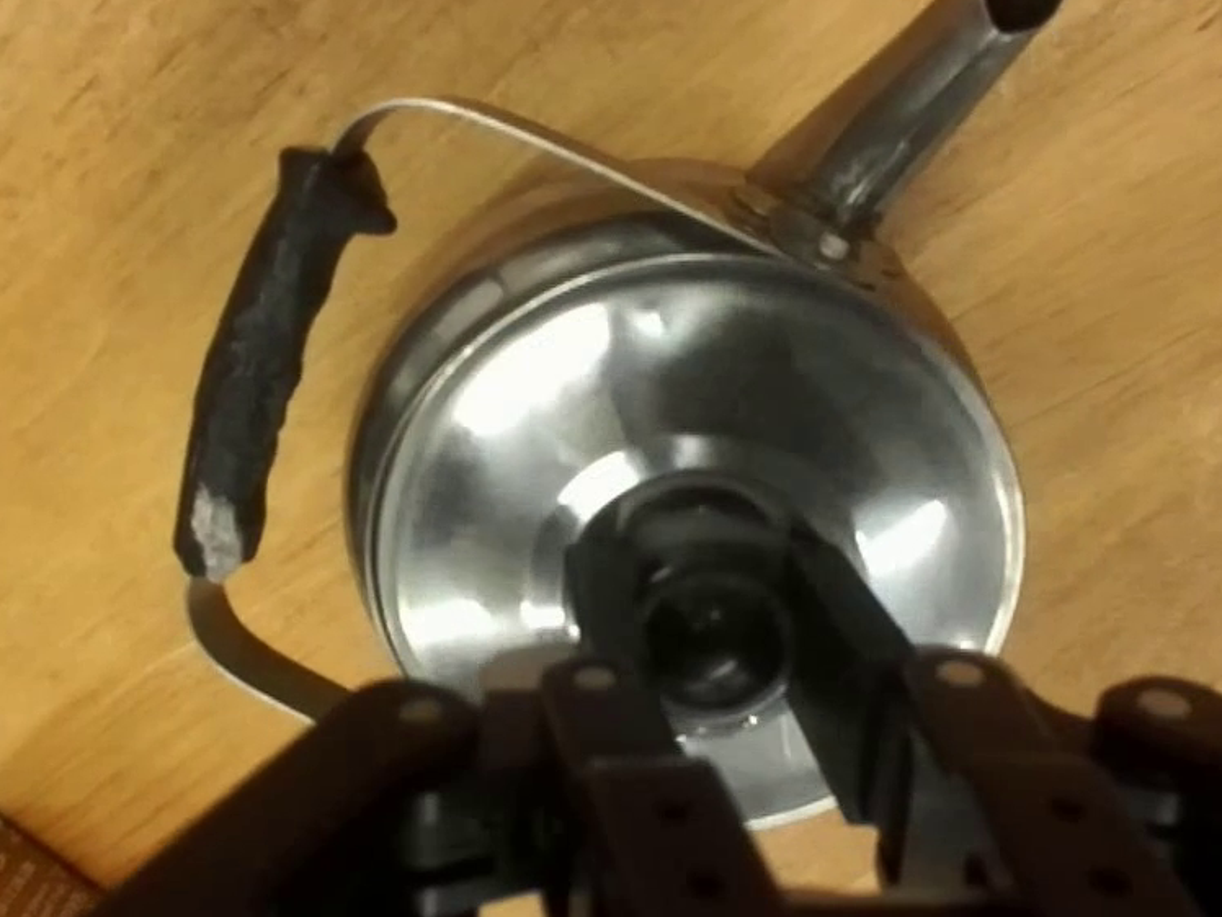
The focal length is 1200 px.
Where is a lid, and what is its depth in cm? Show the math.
Location: (688, 363)
Edges: (377, 488), (1001, 439)
Size in the image = √((1001 - 377)² + (488 - 439)²) = 626 px
Actual size ≈ 9.1 cm
Distance from the camera = focal length × actual size / size in the image = 1200 × 9.1 / 626 = 17.4 cm
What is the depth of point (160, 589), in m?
0.284
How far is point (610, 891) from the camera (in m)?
0.089
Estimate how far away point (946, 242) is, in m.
0.238
